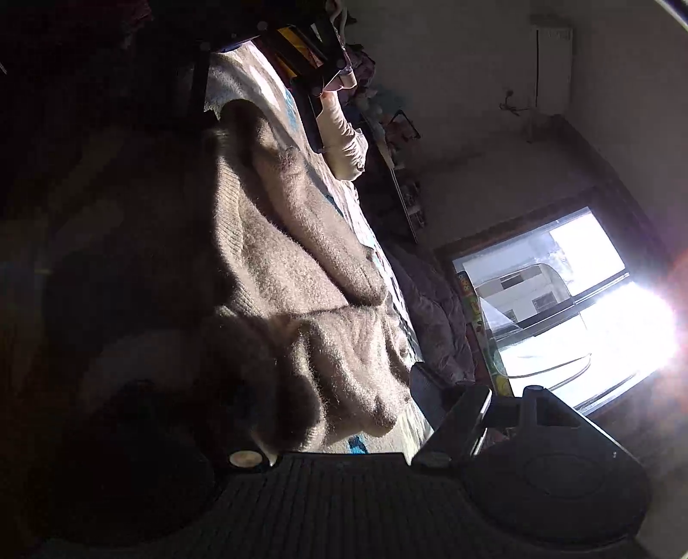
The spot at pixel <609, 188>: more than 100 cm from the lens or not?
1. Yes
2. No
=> 1
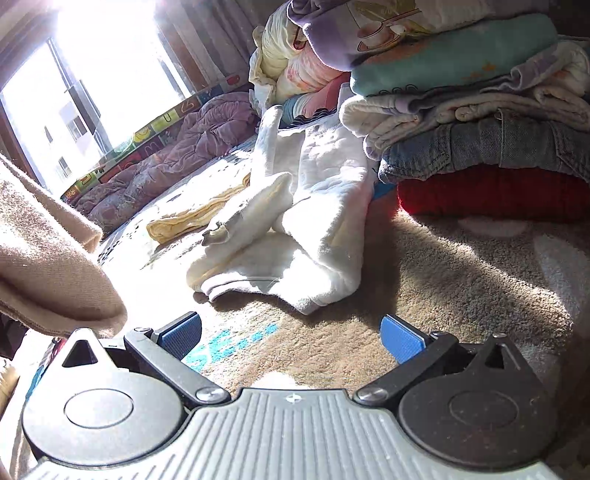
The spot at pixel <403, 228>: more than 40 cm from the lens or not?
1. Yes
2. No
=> 2
